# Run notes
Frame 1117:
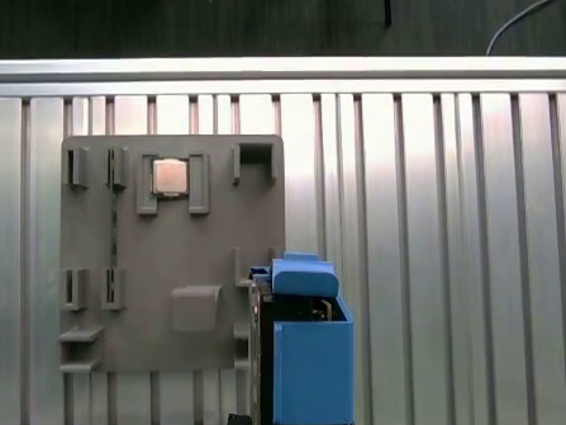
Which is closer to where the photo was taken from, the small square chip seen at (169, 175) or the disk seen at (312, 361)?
the disk
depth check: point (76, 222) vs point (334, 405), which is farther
point (76, 222)
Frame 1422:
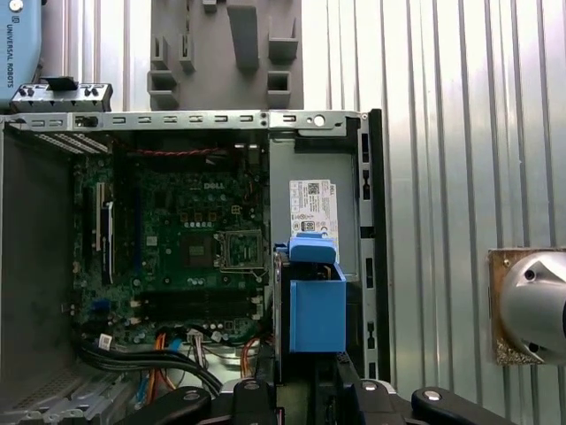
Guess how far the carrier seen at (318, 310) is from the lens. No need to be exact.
0.12 m
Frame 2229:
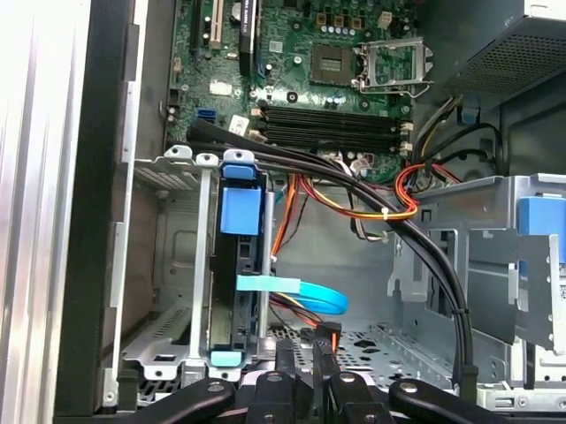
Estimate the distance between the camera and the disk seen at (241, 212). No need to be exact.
0.20 m
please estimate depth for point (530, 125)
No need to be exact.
0.34 m
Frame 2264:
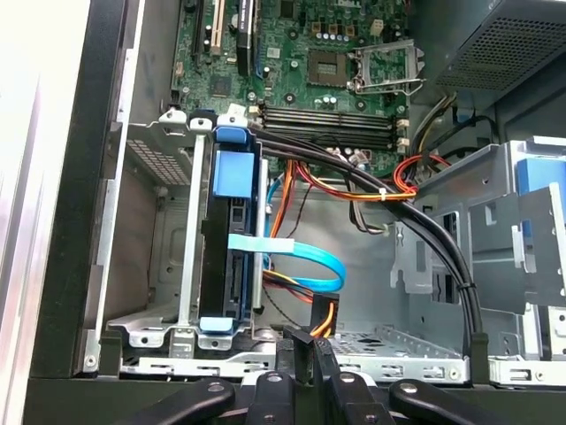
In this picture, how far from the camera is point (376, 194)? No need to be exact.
0.26 m
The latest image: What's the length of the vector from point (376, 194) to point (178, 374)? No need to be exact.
0.18 m
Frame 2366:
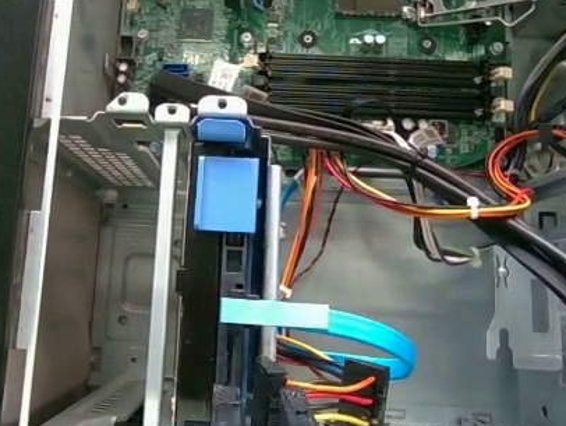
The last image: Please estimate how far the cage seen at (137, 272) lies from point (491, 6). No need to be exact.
0.27 m
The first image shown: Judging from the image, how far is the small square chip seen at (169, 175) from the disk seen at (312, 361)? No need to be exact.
0.35 m
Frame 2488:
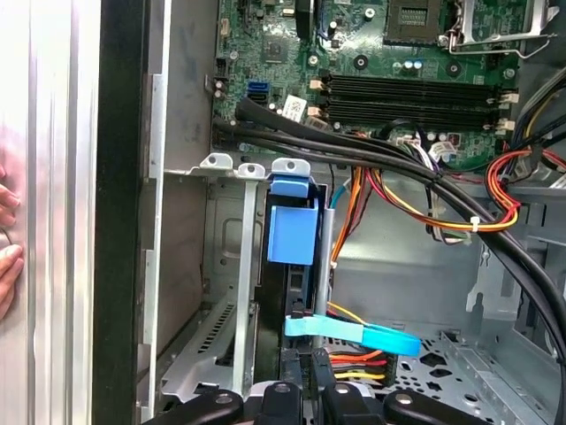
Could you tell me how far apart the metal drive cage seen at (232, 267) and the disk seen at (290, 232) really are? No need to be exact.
0.17 m
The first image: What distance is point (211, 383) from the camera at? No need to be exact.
0.45 m
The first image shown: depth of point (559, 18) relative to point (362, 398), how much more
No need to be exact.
0.96 m
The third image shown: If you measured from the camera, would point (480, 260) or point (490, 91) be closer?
point (480, 260)
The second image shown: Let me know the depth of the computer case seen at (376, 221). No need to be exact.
0.31 m
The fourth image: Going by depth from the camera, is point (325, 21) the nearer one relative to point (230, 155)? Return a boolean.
false
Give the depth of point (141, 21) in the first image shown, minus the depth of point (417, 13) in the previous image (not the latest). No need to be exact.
0.95 m
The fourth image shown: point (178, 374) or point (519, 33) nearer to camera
point (178, 374)
